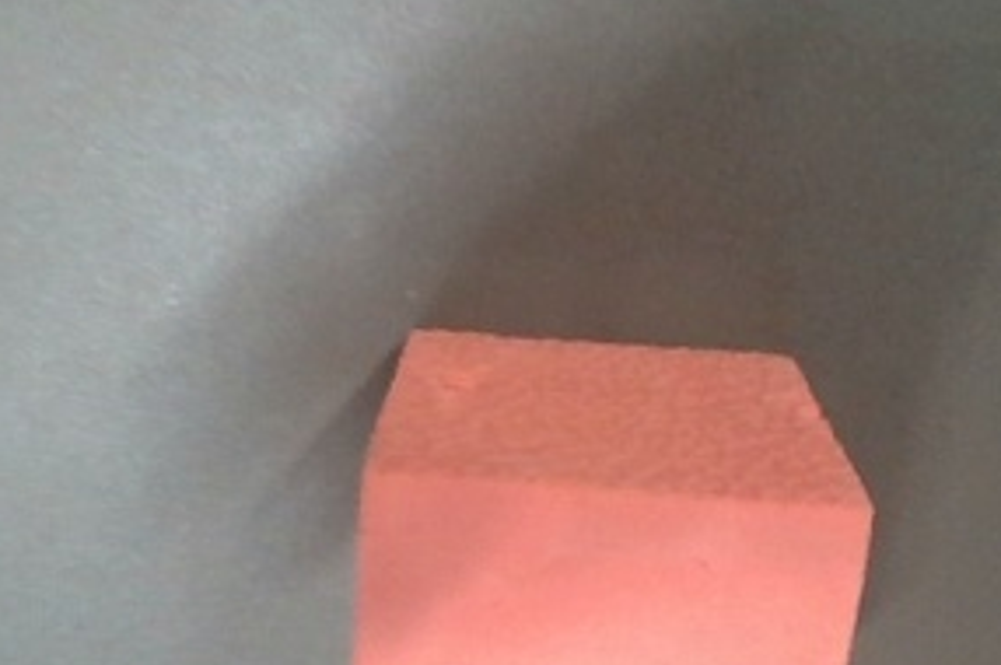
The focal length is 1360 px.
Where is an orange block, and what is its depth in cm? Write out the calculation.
Location: (614, 537)
Opposite edges: (357, 626), (846, 657)
Span in pixels = √((846 − 357)² + (657 − 626)²) = 490 px
Physical span ≈ 5.9 cm
Distance from the camera = focal length × physical span / span in pixels = 1360 × 5.9 / 490 = 16.4 cm
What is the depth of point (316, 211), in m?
0.206
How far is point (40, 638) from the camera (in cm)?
22.3
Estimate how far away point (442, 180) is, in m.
0.205
